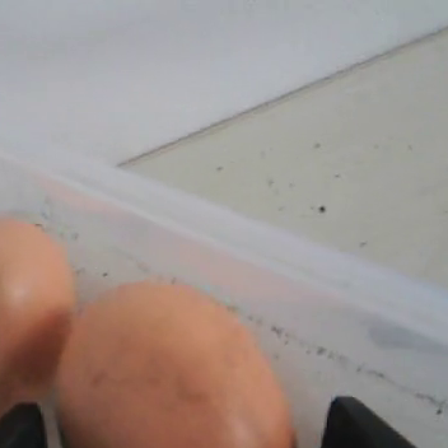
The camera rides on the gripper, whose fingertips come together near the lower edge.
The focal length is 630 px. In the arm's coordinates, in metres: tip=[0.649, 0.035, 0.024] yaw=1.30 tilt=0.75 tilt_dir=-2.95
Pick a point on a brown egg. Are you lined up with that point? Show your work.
Brown egg: at (177, 432)
Going straight down, the gripper lands at: (184, 445)
Offset right in the image: about 0.007 m
Offset up in the image: about 0.001 m
Image right, in the arm's axes = (cos(yaw), sin(yaw)) = (cos(1.30), sin(1.30)) = (0.267, 0.964)
Image up, in the arm's axes = (-sin(yaw), cos(yaw)) = (-0.964, 0.267)
Move = offset right * image right + offset up * image up = 0.007 * (0.267, 0.964) + 0.001 * (-0.964, 0.267) = (0.001, 0.007) m
Goal = tip + move = (0.649, 0.035) + (0.001, 0.007) = (0.650, 0.042) m
Distance to move = sqrt(0.001^2 + 0.007^2) = 0.007 m
Lined up (within 0.02 m)? 0.007 < 0.02, so yes
